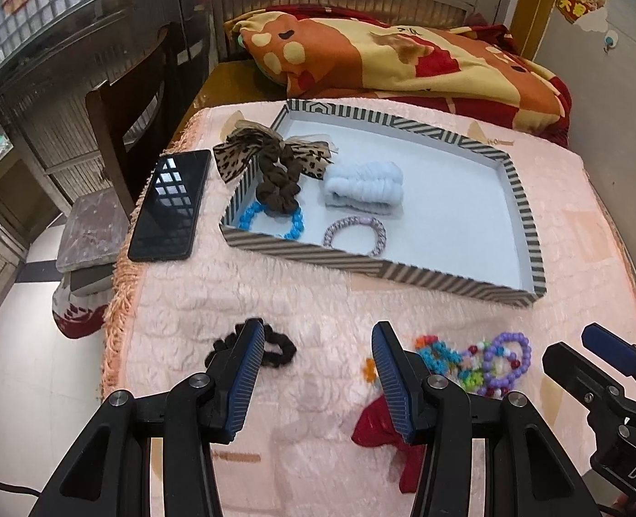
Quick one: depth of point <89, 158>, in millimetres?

700 mm

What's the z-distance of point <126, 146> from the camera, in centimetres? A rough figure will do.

35 cm

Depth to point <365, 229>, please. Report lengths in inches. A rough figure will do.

11 in

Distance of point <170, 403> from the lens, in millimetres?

63 mm

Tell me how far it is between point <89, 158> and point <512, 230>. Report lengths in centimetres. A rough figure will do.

117 cm

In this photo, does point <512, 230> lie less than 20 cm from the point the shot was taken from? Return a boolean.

False

